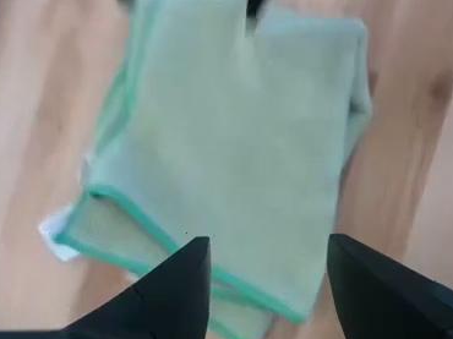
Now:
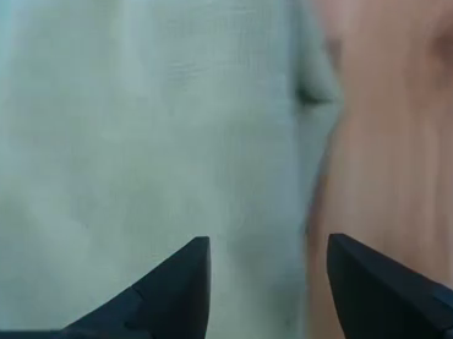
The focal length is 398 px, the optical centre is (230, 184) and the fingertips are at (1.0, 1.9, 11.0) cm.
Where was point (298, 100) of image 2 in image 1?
[345, 110]
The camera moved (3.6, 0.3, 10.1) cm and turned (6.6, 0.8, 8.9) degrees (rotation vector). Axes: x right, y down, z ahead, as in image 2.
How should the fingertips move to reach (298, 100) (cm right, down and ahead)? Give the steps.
Same point in image 1: (345, 110)
Lens distortion: small
Without the rotation = (345, 110) rotated by (-6.6, -0.8, -8.9) degrees = (328, 141)
Parallax in y = 141 − 100 = 41 px
Pixels from centre = 141 − 184 = -43 px
Depth = (focal length × move down − pixels from centre × move ahead) ÷ parallax = (398 × 0.3 − (-43) × 10.1) ÷ 41 = (119.4 − (-434.3)) ÷ 41 = 553.7 ÷ 41 = 13.5 cm
Right of the camera = (x − centre x) × depth ÷ focal length = (298 − 230) × 13.5 ÷ 398 = 2.3 cm
Down from the camera = (y − centre y) × depth ÷ focal length = (100 − 184) × 13.5 ÷ 398 = -2.8 cm
Offset = (right, down, depth) − fingertips = (2.3, -2.8, 13.5) − (1.0, 1.9, 11.0) = (1.3, -4.7, 2.5) cm
Is that point where the fingertips would close? no
